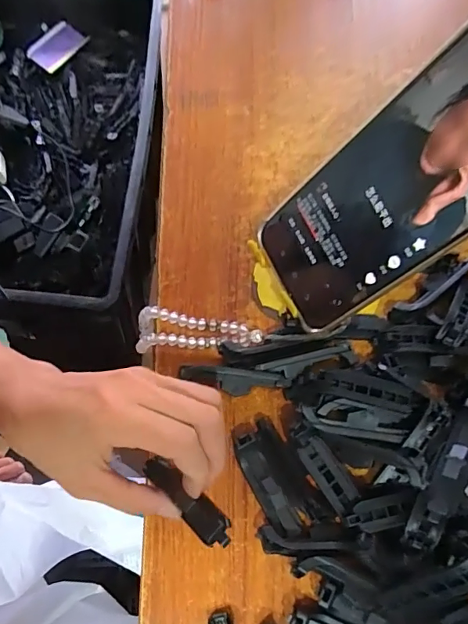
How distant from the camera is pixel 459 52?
250mm

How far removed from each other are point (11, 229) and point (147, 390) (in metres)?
0.55

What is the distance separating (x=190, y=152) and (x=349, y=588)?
1.092 ft

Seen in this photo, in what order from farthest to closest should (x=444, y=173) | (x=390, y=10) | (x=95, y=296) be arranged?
1. (x=95, y=296)
2. (x=390, y=10)
3. (x=444, y=173)

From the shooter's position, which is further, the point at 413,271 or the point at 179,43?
the point at 179,43

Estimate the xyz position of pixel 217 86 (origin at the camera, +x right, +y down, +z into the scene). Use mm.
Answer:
(-18, -168, 430)

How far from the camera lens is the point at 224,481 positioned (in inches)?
10.79

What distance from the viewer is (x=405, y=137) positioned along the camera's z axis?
26.6 cm

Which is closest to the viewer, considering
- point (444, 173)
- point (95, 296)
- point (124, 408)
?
point (124, 408)

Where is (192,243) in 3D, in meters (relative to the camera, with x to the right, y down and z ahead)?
(-0.034, -0.040, 0.357)

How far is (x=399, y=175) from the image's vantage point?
0.27 m

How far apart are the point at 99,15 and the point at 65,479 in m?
0.92

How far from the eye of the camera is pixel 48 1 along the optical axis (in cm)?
91.1

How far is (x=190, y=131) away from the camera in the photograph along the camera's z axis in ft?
1.32

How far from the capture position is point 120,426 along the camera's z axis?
198 mm

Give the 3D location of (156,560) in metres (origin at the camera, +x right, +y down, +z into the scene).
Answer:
(-0.049, 0.155, 0.245)

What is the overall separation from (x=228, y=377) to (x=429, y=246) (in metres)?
0.13

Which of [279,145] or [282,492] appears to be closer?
[282,492]

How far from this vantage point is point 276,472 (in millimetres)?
272

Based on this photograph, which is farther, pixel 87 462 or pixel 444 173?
pixel 444 173

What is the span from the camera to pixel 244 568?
251mm

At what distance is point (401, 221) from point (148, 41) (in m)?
0.80

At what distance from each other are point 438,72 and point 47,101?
31.01 inches
